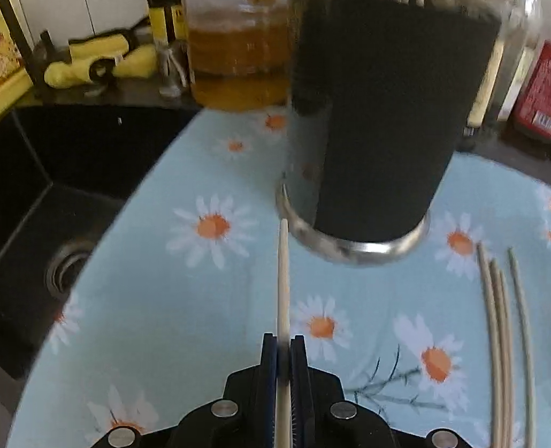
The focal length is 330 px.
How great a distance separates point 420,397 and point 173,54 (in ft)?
1.24

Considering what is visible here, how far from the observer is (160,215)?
240 millimetres

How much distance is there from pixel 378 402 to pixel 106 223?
1.559ft

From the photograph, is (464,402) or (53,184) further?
(53,184)

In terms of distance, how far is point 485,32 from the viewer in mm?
105

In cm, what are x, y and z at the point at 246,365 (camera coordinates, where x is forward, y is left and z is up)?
(17.1, 1.7, -7.8)

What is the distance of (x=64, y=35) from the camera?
442mm

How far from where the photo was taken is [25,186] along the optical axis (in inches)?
19.00

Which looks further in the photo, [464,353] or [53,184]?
[53,184]

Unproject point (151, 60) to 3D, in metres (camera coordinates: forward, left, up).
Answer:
(0.390, 0.168, 0.228)

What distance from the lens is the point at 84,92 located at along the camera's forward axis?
0.39 metres

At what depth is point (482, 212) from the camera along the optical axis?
0.794 feet

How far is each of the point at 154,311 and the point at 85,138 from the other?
36.0 centimetres

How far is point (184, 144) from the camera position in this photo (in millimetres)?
293

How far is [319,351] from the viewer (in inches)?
6.94

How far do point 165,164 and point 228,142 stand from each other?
0.06 m

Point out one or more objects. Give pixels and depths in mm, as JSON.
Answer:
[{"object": "dark holder", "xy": [383, 119], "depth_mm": 144}]

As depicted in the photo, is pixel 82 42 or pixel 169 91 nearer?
pixel 169 91
